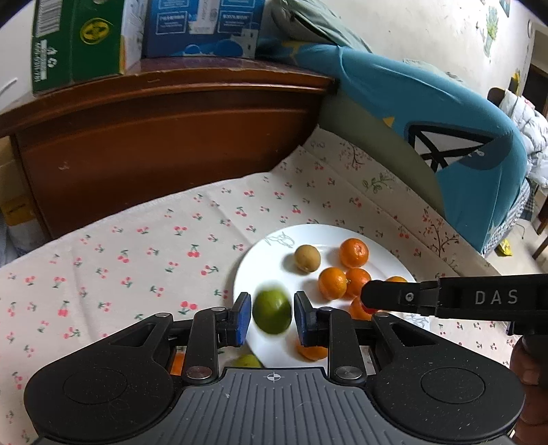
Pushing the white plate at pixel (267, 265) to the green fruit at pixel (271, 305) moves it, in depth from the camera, closer
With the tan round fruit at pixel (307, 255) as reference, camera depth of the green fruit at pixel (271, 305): closer.
